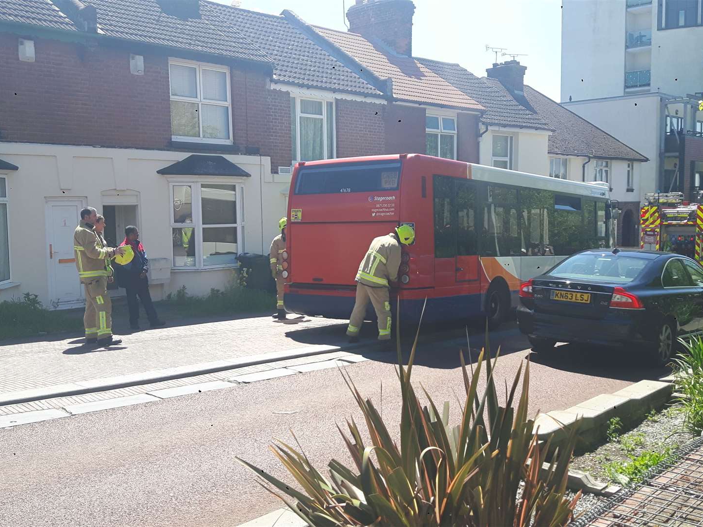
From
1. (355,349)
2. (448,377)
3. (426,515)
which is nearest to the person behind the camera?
(426,515)

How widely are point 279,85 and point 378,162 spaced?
309 inches

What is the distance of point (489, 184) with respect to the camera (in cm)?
1241

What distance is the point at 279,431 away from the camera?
6408 mm

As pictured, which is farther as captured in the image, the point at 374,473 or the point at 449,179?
the point at 449,179

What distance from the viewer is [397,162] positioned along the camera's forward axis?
10.8 m

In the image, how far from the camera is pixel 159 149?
15607 millimetres

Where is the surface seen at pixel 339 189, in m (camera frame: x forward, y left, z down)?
(11.39, 0.19, -1.15)

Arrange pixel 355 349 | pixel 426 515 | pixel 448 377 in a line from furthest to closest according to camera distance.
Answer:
pixel 355 349 > pixel 448 377 > pixel 426 515

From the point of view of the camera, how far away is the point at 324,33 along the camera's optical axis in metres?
24.3

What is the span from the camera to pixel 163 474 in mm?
5375

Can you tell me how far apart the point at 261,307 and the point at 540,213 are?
5814 mm

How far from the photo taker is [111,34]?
14.7 meters

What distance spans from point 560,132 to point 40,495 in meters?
34.1

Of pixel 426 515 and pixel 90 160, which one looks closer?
pixel 426 515

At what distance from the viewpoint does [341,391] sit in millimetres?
7988

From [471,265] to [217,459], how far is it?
701 cm

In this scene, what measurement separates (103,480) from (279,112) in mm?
13775

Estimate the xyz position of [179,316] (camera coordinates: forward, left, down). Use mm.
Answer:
(13913, 3235, 1008)

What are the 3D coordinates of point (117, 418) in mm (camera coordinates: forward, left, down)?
(6963, 2204, 1463)

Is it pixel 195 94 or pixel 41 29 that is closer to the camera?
pixel 41 29

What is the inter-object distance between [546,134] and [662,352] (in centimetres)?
2004

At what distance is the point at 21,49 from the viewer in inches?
535
